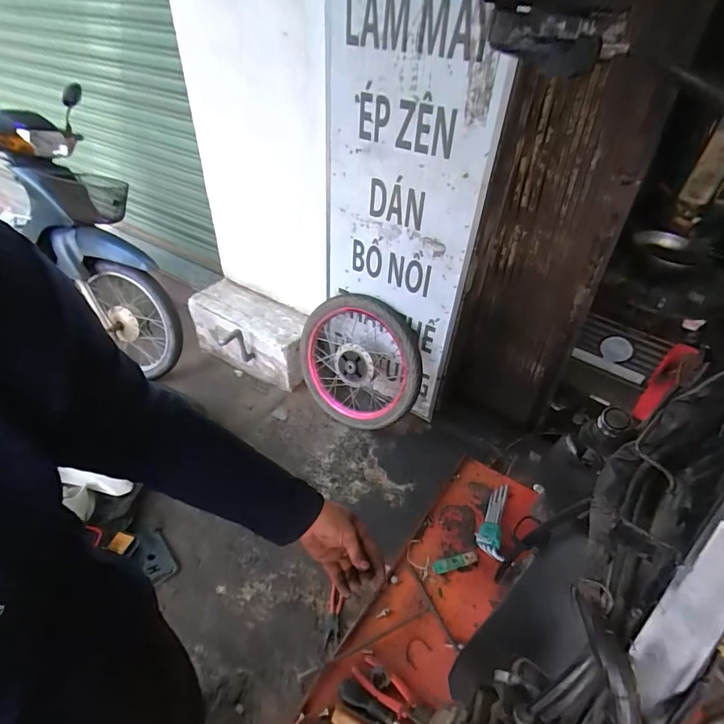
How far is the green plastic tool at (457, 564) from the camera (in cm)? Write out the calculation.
Edge pixels: (432, 569), (477, 556)
Physical span parallel to the image plane ≈ 10.4 cm
Span in the image = sqrt((477 - 432)^2 + (569 - 556)^2) = 47 px
Focal length ≈ 420 px
Distance from the camera = focal length * physical span / span in the image = 420 * 10.4 / 47 = 92.9 cm
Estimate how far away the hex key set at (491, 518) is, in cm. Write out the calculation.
Edge pixels: (502, 484), (496, 560)
Physical span parallel to the image plane ≈ 18.2 cm
Span in the image = sqrt((502 - 496)^2 + (560 - 484)^2) = 76 px
Distance from the camera = focal length * physical span / span in the image = 420 * 18.2 / 76 = 100.6 cm
